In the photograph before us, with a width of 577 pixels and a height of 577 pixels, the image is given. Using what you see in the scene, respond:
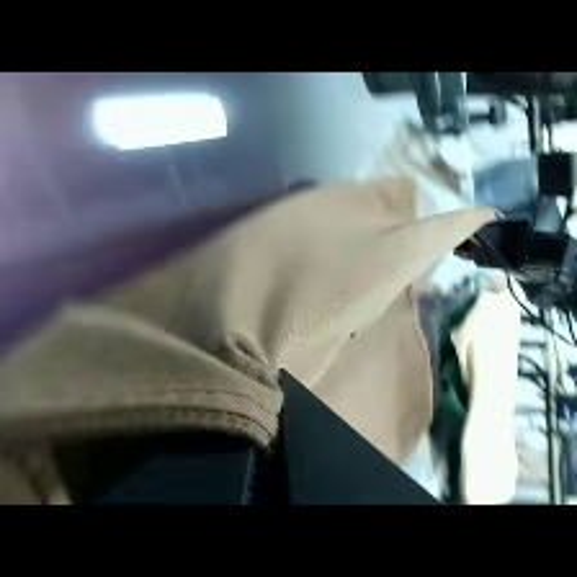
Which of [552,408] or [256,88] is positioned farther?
[552,408]

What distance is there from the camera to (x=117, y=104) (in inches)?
11.45

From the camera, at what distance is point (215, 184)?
0.362 metres

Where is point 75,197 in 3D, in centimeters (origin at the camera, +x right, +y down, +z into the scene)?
(-8.3, -4.4, 26.7)

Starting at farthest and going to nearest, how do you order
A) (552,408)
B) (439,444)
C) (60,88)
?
1. (552,408)
2. (439,444)
3. (60,88)

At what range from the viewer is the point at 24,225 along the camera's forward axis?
0.244 metres

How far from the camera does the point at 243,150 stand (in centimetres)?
39.0

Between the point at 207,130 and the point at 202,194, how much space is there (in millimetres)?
38

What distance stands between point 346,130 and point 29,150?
1.153ft

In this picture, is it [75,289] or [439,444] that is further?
[439,444]

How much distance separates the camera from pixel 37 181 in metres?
0.250

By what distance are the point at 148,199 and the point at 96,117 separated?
4.8cm

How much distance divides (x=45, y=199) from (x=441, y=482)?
2.610 ft

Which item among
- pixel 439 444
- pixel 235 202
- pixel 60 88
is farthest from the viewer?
pixel 439 444

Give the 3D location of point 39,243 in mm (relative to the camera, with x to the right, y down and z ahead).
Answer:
(-93, -22, 250)

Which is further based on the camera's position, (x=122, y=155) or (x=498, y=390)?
(x=498, y=390)

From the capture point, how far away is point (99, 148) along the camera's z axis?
0.280 meters

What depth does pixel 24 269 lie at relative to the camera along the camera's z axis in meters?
0.244

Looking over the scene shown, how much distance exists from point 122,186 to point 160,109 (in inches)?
2.10

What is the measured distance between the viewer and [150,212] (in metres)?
0.311

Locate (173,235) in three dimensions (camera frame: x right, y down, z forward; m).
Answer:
(-0.050, -0.033, 0.327)

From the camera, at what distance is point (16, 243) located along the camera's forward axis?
24.1cm

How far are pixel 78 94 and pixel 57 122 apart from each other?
0.020 m
